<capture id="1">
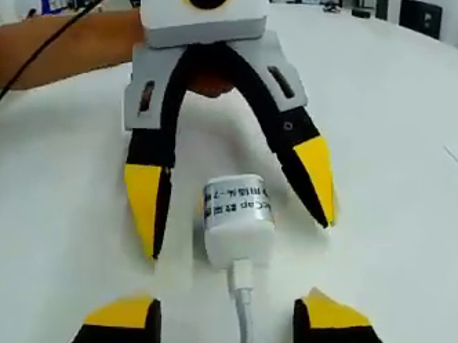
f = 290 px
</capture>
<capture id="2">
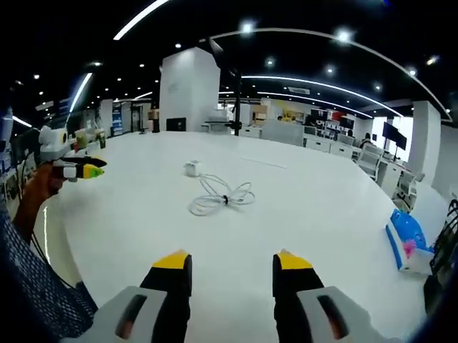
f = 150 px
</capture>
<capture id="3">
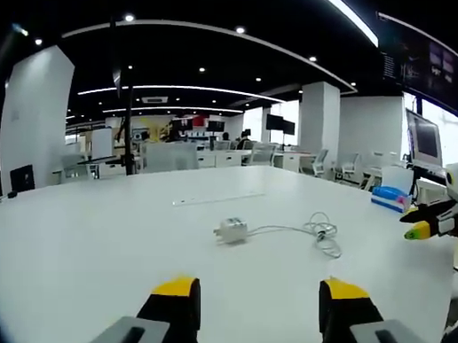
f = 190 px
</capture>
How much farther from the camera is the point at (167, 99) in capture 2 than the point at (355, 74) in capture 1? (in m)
2.306 metres
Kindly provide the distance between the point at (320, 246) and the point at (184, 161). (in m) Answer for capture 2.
roughly 0.478 metres
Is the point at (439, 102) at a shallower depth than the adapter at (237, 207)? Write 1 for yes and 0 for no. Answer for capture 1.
0
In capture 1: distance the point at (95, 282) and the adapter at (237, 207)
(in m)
roughly 0.093 metres
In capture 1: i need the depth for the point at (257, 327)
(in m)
roughly 0.126 metres
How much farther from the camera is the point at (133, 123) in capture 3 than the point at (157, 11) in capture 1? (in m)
5.276 metres
